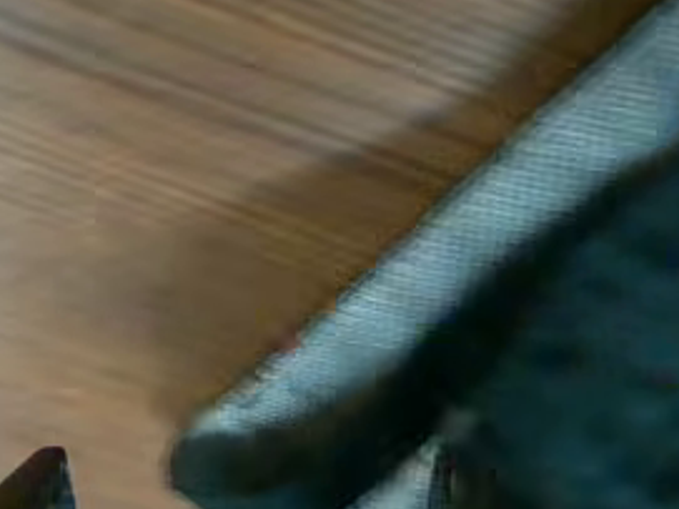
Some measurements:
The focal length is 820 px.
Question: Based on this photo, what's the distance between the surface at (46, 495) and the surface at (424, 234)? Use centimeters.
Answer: 8.2 cm.

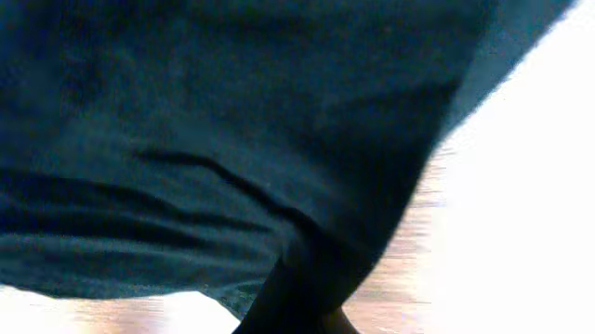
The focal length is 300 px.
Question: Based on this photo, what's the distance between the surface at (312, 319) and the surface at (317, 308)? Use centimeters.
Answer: 0.4 cm.

